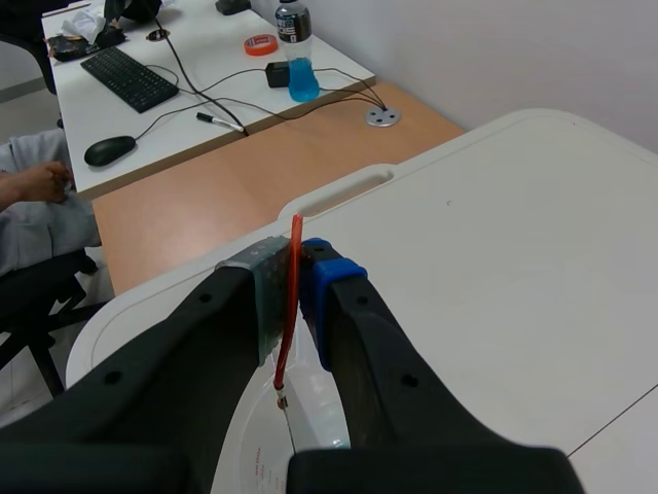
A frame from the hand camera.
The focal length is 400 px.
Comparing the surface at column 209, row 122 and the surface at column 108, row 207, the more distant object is the surface at column 209, row 122.
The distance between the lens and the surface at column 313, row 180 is 738 millimeters.
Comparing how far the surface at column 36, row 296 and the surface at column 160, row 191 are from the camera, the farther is the surface at column 36, row 296.
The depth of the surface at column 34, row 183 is 971 millimeters.
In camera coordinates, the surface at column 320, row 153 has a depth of 787 millimeters.
